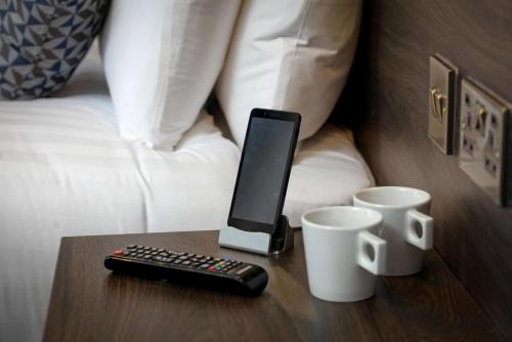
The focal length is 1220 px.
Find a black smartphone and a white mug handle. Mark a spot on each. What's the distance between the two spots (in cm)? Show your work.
Black smartphone: pixel (264, 170), depth ≈ 129.6 cm
White mug handle: pixel (377, 253), depth ≈ 107.9 cm
Offset in the image plane ≈ 12.2 cm
Depth offset = 129.6 - 107.9 = 21.7 cm
Total distance = sqrt(offset in the image plane^2 + depth offset^2) = sqrt(12.2^2 + 21.7^2) = 24.9 cm
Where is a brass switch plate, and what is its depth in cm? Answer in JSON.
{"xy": [442, 103], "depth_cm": 118.3}
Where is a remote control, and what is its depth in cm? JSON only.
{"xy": [188, 269], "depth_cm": 117.7}
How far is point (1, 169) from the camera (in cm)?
149.4
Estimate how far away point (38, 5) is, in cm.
171.4
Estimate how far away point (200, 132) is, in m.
1.639
